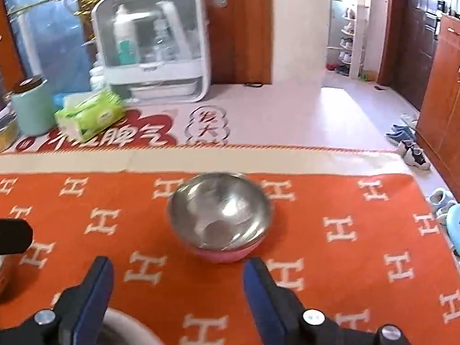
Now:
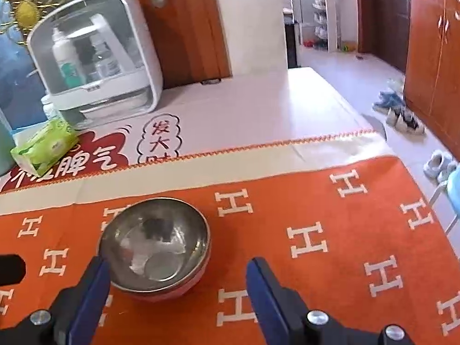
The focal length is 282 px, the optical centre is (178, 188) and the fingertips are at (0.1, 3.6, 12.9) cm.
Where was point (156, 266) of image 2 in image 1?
[217, 231]
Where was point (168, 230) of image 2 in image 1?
[231, 202]
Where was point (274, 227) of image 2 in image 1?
[312, 215]
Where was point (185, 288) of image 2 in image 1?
[242, 254]
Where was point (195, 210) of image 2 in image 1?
[259, 186]
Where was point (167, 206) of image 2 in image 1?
[232, 180]
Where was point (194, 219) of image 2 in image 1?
[256, 196]
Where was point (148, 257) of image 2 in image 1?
[210, 222]
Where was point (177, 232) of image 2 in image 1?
[239, 204]
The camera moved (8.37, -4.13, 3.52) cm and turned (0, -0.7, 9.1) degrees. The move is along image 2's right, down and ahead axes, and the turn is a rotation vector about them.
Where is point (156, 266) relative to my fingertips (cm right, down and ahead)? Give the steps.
In image 1: (217, 231)
Lens distortion: small
Corrected for the turn = (217, 231) rotated by (0, 0.7, -9.1) degrees = (227, 224)
Shift in x = 227 - 156 = 71 px
Pixels from centre = 227 - 178 = 49 px
Depth = (focal length · move right - pixels from centre · move ahead) / shift = (282 · 8.37 - 49 · 3.52) / 71 = (2360.34 - 172.48) / 71 = 2187.86 / 71 = 30.8 cm
Right of the camera ≈ -2.4 cm
Down from the camera ≈ 8.8 cm
Offset = (right, down, depth) - fingertips = (-2.4, 8.8, 30.8) - (0.1, 3.6, 12.9) = (-2.5, 5.2, 17.9) cm
Between the fingers? no
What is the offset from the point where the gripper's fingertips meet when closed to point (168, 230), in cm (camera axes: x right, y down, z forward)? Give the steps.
In image 1: (231, 202)
Lens distortion: small
Corrected for the turn = (231, 202) rotated by (0, 0.7, -9.1) degrees = (236, 193)
Shift in x = 236 - 168 = 68 px
Pixels from centre = 236 - 178 = 58 px
Depth = (focal length · move right - pixels from centre · move ahead) / shift = (282 · 8.37 - 58 · 3.52) / 68 = (2360.34 - 204.16) / 68 = 2156.18 / 68 = 31.7 cm
Right of the camera ≈ -1.2 cm
Down from the camera ≈ 4.9 cm
Offset = (right, down, depth) - fingertips = (-1.2, 4.9, 31.7) - (0.1, 3.6, 12.9) = (-1.3, 1.3, 18.8) cm
Between the fingers? no
